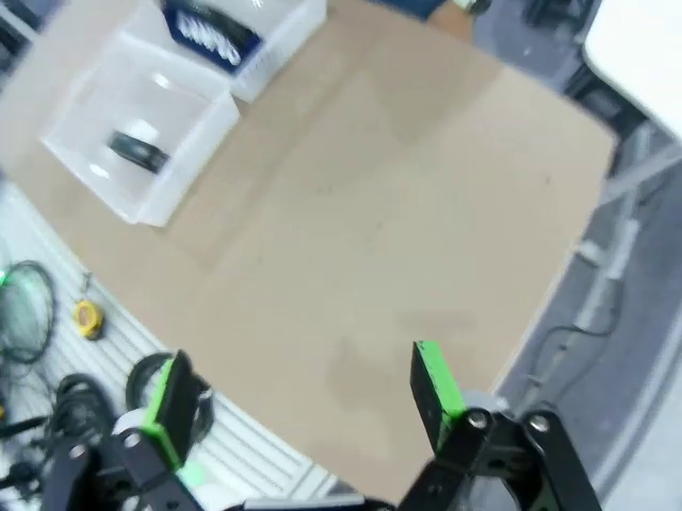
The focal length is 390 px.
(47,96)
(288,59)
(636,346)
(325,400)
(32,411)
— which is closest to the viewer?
(325,400)

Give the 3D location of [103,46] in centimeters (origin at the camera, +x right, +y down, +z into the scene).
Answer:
(-46.9, -42.8, 56.8)

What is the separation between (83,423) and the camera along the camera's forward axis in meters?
0.600

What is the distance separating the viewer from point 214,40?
0.494 metres

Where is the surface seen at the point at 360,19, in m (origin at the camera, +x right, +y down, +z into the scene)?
(0.029, -0.374, 0.509)

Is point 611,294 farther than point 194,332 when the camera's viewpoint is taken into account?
Yes

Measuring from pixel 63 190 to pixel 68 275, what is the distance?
8.94 inches

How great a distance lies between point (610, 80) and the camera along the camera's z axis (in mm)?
463

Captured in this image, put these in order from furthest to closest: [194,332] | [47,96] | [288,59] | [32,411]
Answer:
[32,411], [47,96], [288,59], [194,332]

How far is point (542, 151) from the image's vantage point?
0.452 meters

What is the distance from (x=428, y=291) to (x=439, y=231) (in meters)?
0.073

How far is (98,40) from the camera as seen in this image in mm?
574

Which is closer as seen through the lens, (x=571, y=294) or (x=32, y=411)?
(x=32, y=411)

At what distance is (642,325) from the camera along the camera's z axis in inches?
49.83

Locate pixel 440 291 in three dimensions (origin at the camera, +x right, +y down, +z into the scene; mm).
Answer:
(116, 33, 443)

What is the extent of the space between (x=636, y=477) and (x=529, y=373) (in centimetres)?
63.0

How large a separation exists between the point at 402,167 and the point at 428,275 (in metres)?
0.139

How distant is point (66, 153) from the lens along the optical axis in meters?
0.481

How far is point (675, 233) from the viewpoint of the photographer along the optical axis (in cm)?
129.3

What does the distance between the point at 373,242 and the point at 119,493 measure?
1.312 feet

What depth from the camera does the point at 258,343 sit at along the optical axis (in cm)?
45.8

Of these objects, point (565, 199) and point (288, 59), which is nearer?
point (565, 199)

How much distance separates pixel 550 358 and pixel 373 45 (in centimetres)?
130.2
